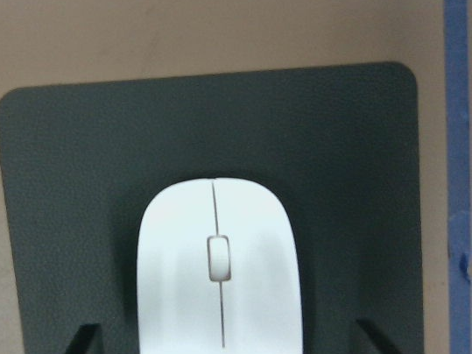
> Does the mouse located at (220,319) lie closer than 1 centimetre to the tips of the claw?
no
